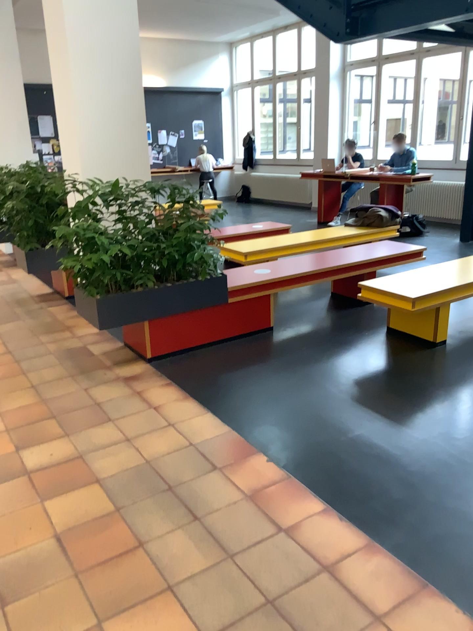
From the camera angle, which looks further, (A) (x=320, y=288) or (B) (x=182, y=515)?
(A) (x=320, y=288)

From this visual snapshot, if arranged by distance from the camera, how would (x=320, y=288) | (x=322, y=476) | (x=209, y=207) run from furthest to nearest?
(x=320, y=288) > (x=209, y=207) > (x=322, y=476)

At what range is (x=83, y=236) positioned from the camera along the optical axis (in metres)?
3.45

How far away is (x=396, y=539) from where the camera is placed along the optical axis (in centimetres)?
201

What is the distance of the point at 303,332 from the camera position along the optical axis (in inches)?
164

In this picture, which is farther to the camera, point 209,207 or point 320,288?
point 320,288

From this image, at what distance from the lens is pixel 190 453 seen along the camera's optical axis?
2.58 meters

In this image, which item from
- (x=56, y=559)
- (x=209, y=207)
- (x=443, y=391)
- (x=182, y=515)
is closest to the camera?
(x=56, y=559)

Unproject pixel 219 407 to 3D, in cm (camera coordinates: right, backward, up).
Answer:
(-9, -304, -57)

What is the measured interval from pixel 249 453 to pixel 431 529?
892mm

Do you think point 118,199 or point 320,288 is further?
point 320,288

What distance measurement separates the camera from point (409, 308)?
3688mm

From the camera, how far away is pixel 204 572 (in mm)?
1867

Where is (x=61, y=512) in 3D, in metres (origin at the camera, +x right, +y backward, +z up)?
(-0.73, -2.19, -0.85)

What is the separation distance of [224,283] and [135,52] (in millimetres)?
1943

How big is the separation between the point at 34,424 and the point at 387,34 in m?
3.26

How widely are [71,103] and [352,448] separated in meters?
3.18

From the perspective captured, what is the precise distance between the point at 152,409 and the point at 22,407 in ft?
2.60

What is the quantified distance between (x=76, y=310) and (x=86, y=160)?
1.37 meters

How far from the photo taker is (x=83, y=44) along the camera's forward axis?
12.8ft

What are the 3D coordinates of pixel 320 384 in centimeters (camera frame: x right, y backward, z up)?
(53, -328, -48)

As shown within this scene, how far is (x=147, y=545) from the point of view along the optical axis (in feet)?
6.56

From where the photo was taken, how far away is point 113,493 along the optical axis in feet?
7.56
